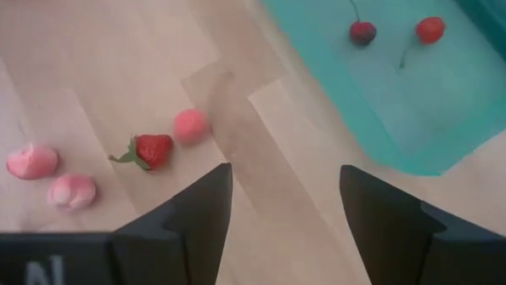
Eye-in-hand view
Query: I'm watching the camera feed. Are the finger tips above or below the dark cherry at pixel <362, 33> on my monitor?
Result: Below.
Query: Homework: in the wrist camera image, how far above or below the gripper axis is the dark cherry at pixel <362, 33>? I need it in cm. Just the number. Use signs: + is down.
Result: -5.3
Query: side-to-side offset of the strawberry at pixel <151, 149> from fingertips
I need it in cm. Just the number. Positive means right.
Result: -10.5
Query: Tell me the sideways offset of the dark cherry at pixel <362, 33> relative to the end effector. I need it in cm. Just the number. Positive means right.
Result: 8.4
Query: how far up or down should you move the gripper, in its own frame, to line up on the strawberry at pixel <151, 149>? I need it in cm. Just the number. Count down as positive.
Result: 3.8
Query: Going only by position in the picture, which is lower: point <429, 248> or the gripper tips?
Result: Point <429, 248>.
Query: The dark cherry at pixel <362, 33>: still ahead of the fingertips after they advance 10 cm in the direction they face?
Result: Yes.
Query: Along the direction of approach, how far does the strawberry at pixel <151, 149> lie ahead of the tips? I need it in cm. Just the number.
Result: 11.8
